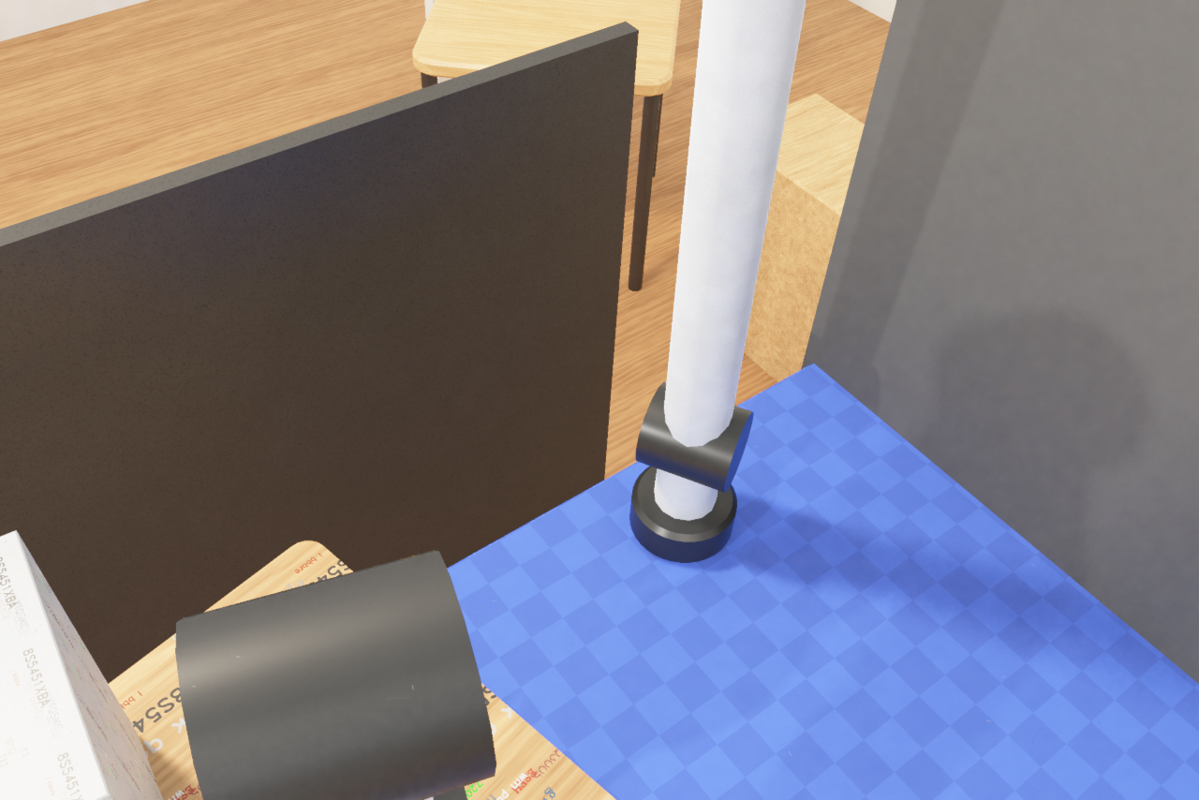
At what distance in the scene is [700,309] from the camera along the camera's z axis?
2.074ft

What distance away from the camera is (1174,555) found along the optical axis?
734 millimetres

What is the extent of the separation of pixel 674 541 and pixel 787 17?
16.31 inches

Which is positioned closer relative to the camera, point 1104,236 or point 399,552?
point 1104,236

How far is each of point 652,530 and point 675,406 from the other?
12.4 centimetres

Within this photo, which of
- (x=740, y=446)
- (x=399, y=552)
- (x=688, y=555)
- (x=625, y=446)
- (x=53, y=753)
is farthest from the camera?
(x=625, y=446)

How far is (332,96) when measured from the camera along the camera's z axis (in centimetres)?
253.4

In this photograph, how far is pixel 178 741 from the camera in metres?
0.700

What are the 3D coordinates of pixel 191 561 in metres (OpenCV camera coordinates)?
(-0.409, 0.162, 1.078)

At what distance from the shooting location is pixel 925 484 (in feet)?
2.877

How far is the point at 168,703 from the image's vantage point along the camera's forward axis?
0.717 m

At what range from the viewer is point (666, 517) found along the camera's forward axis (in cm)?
79.9

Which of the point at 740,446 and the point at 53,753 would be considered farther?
the point at 740,446

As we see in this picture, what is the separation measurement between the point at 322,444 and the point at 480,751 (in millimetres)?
791

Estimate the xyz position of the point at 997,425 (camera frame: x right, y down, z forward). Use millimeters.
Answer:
(302, 20, 817)

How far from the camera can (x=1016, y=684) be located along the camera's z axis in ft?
2.483

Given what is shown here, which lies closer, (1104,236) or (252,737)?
(252,737)

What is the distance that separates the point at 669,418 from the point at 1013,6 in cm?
33.5

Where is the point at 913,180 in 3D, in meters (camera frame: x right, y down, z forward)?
(0.228, -0.160, 0.781)

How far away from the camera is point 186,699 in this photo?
315 millimetres

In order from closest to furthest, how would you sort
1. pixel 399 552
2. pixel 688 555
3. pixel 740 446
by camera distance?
pixel 740 446, pixel 688 555, pixel 399 552

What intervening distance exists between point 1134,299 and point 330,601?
55.2 centimetres

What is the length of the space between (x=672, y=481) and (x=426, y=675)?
45.6cm
